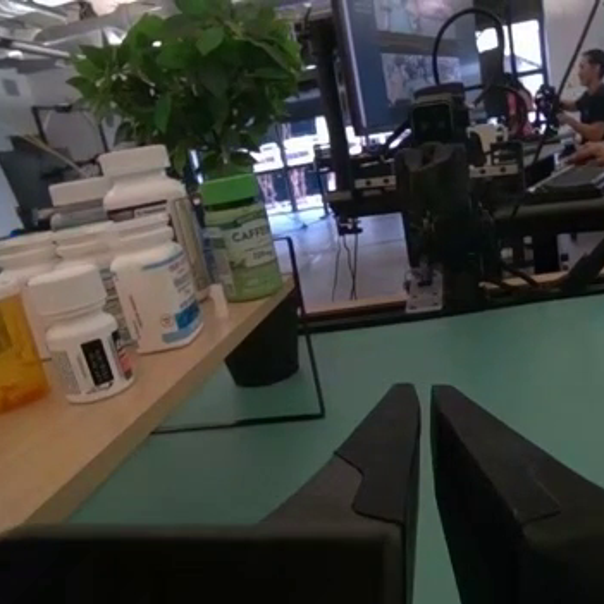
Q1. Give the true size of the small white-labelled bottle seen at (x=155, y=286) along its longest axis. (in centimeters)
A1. around 7.5 centimeters

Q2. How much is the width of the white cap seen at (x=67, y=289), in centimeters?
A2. around 2.0 centimeters

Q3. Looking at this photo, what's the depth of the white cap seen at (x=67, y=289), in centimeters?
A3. around 27.5 centimeters

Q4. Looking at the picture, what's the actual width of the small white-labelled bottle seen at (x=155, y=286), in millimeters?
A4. around 44 millimeters

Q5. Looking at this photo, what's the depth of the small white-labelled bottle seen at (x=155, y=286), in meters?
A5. around 0.337 meters

